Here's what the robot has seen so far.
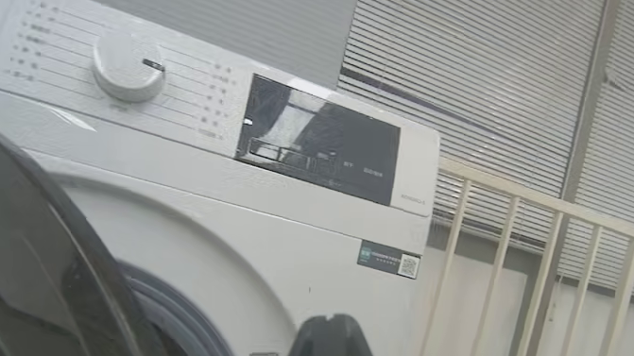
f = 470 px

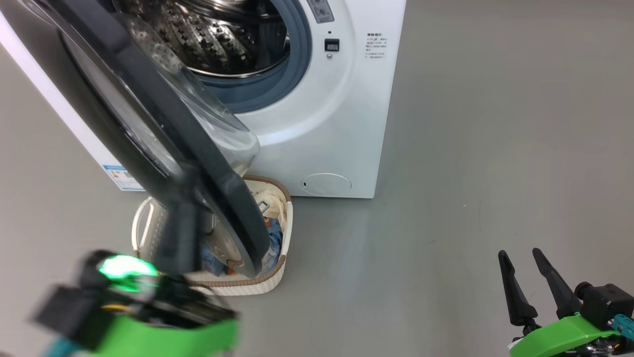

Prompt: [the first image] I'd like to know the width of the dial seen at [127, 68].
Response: Somewhere near 2.1 inches.

